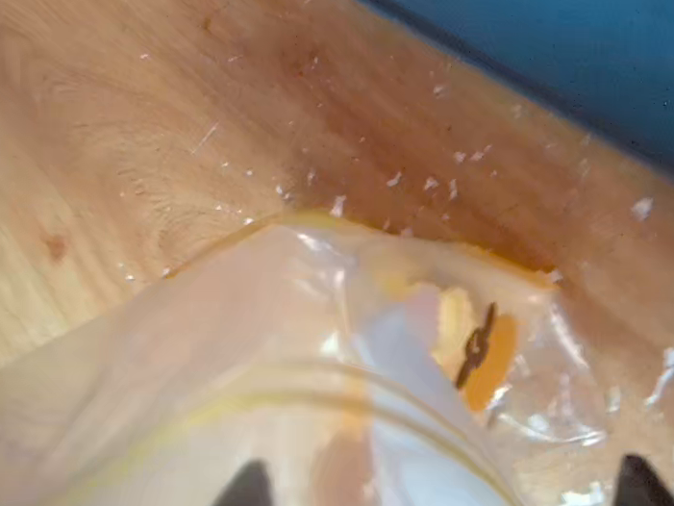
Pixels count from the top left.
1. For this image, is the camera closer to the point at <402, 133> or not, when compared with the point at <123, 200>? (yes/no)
Yes.
